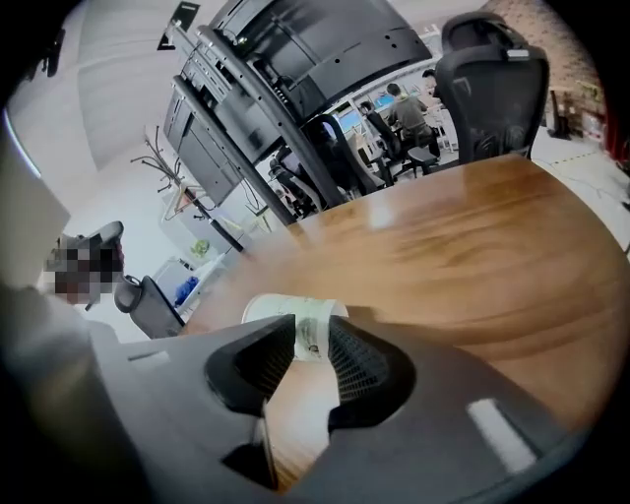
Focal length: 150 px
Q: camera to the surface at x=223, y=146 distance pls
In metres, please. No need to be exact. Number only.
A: 0.38
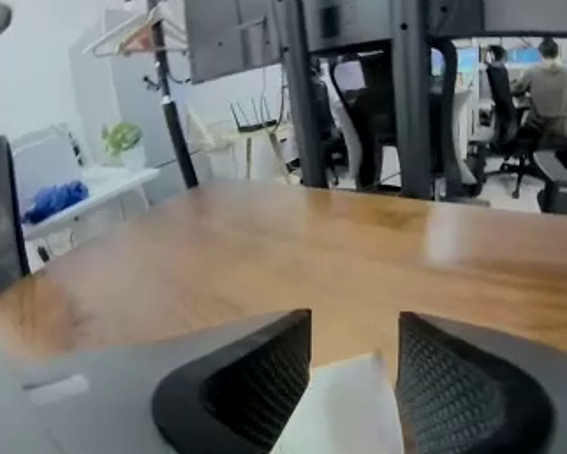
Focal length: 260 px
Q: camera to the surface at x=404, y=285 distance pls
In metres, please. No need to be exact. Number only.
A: 0.24
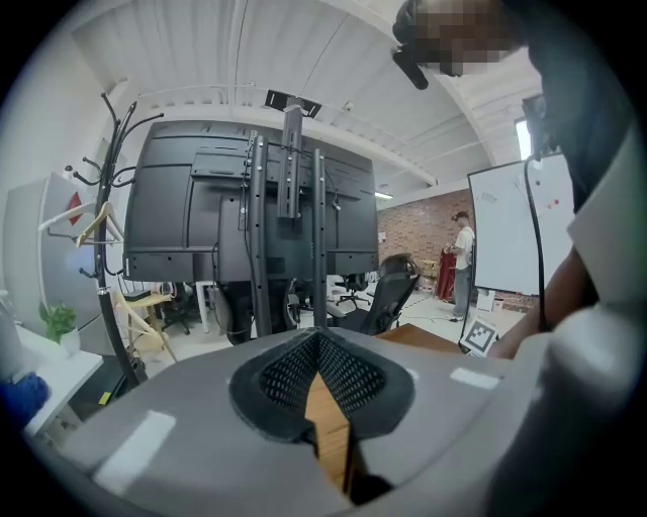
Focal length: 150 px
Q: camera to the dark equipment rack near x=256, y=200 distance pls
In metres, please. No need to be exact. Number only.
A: 0.41
